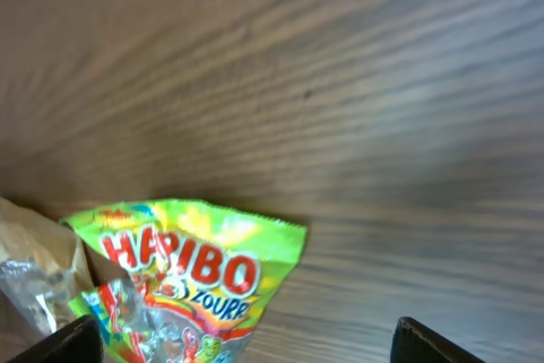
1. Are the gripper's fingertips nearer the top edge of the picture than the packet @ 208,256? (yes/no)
No.
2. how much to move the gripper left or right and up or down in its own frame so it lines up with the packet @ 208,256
It's 2.2 centimetres left and 5.0 centimetres down in the gripper's frame.
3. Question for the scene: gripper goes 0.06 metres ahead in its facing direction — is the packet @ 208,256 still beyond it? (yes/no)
yes
